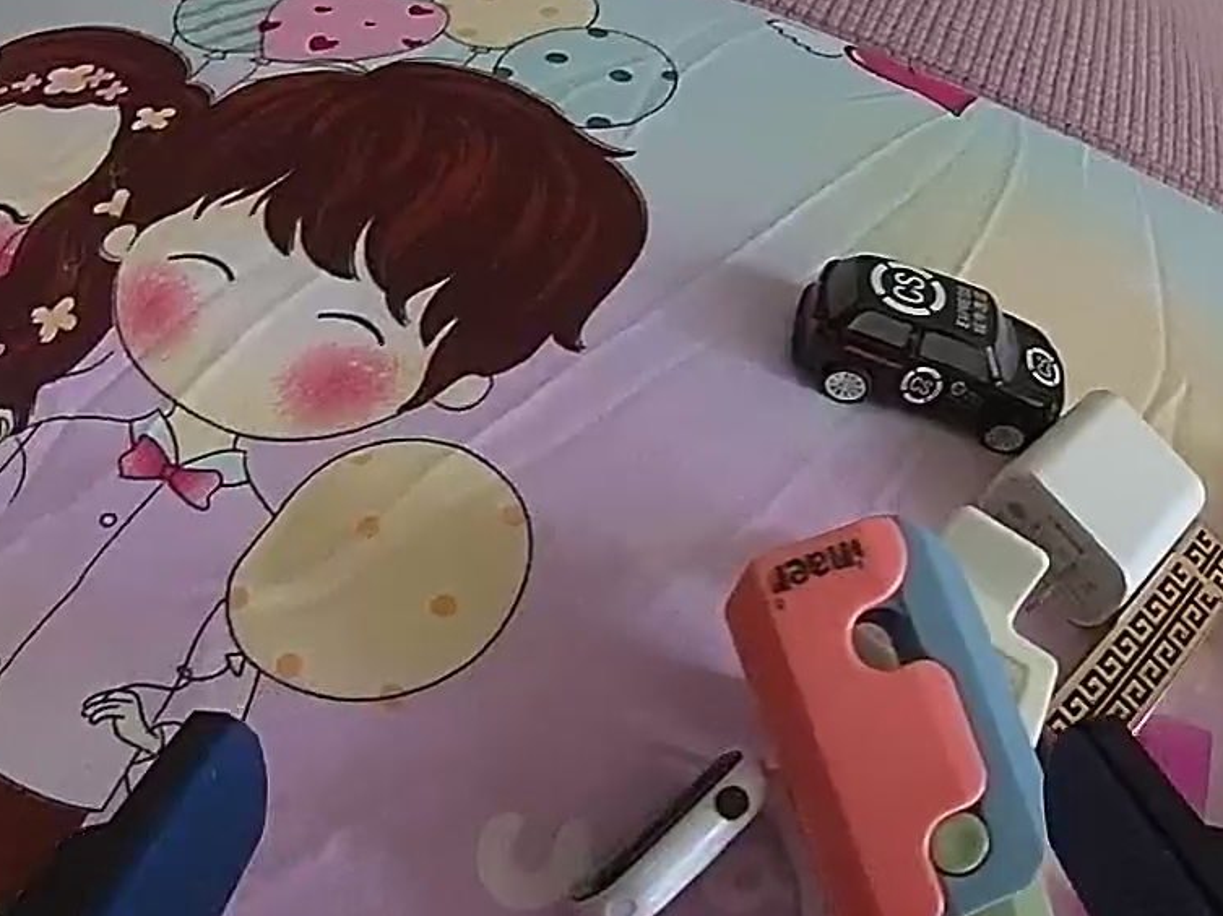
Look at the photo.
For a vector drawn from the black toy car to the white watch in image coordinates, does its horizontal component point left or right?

left

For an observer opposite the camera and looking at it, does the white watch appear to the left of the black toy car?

no

